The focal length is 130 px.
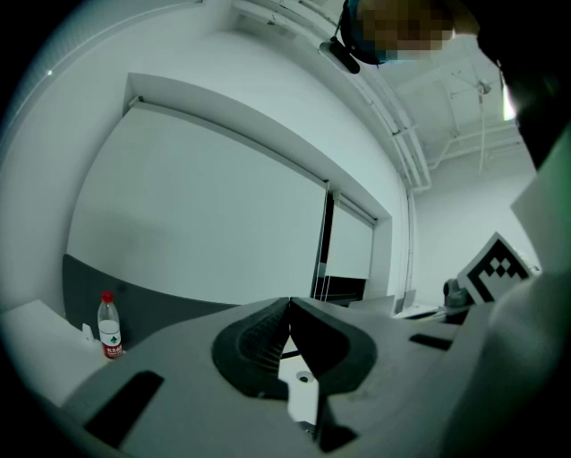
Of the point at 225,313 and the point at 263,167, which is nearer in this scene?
the point at 225,313

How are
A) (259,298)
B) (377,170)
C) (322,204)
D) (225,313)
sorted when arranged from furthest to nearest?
1. (377,170)
2. (322,204)
3. (259,298)
4. (225,313)

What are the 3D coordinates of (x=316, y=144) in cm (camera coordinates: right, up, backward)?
(16.9, 46.3, -66.1)

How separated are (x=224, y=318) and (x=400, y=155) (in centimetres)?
234.1

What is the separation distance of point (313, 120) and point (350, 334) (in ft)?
3.181

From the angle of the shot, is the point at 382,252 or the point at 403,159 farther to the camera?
the point at 403,159

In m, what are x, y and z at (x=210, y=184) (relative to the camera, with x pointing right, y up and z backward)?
(-0.318, 0.191, -0.518)

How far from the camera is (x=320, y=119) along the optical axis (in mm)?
730

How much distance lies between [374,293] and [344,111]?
1.765 metres

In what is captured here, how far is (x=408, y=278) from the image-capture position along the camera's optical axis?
1.519m

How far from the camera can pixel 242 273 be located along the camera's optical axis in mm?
552

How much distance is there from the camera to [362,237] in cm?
116.1

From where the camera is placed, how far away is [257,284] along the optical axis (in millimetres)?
581

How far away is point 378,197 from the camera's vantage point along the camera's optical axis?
1.023 metres

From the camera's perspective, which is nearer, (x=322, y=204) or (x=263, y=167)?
(x=263, y=167)

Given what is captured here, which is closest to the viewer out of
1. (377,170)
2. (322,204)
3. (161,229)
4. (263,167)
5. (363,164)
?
(161,229)

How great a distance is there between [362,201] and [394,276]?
0.881 meters

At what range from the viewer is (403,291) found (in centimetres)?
139.0

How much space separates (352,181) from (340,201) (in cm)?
19.9

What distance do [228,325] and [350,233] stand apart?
114.5 centimetres

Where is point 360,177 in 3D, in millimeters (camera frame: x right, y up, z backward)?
(549, 383, -883)

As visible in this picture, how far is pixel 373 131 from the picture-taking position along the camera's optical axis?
1275 millimetres

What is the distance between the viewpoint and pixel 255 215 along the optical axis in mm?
611
